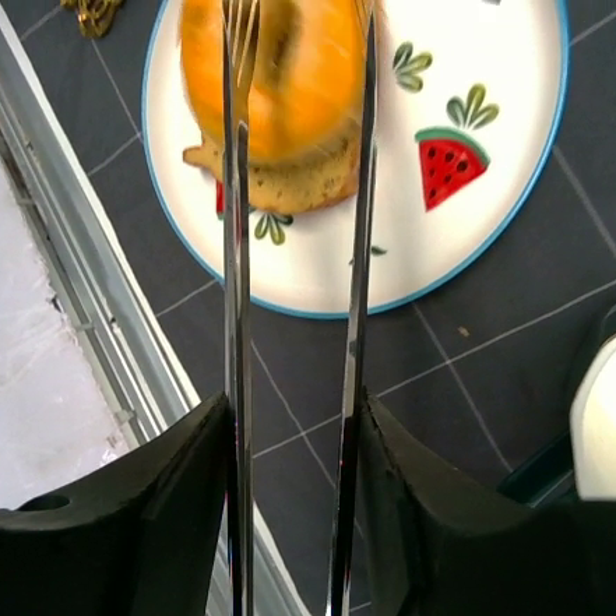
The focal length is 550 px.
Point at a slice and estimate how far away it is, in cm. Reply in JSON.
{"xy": [454, 161], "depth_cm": 24.4}
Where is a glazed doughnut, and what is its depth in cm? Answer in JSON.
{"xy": [306, 94], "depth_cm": 21.3}
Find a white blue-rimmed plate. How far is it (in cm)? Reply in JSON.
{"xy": [474, 73], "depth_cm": 23.7}
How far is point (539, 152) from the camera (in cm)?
22.4
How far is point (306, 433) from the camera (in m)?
0.298
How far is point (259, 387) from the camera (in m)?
0.305
